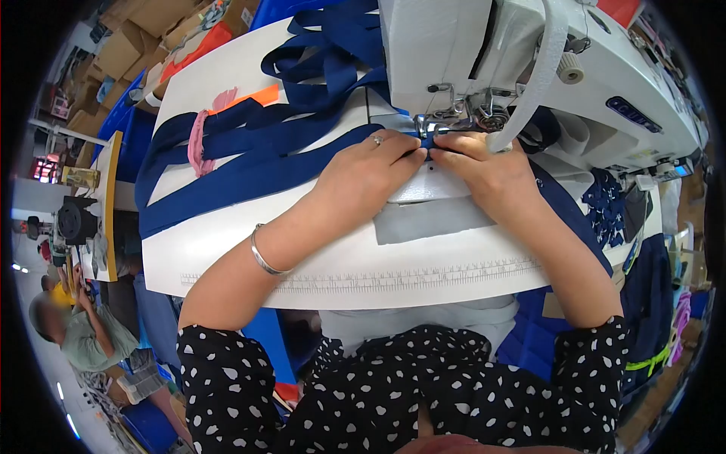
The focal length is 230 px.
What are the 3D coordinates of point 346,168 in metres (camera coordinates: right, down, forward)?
(-0.019, -0.054, 0.208)

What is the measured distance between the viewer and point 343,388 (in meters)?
0.210

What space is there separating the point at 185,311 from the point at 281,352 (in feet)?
1.261

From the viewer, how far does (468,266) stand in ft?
0.824

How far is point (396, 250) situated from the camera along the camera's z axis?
0.262m

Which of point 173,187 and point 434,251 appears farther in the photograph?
point 173,187

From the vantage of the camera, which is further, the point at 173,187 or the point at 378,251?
the point at 173,187

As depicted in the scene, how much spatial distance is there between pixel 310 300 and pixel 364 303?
2.68 inches

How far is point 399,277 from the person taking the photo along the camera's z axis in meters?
0.260

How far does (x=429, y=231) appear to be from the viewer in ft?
0.840

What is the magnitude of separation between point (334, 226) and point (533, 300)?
2.321 ft

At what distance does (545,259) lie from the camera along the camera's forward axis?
0.682 ft

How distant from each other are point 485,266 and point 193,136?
0.430 meters

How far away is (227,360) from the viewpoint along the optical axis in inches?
7.22

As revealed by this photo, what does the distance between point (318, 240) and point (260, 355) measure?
0.548 ft

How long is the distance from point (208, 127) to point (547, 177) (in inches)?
18.78

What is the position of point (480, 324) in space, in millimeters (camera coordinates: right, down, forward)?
(210, 180, 366)

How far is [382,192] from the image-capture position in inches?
8.22

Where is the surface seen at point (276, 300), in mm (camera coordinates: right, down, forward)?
(-119, 95, 277)

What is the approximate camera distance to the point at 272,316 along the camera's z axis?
53.4cm
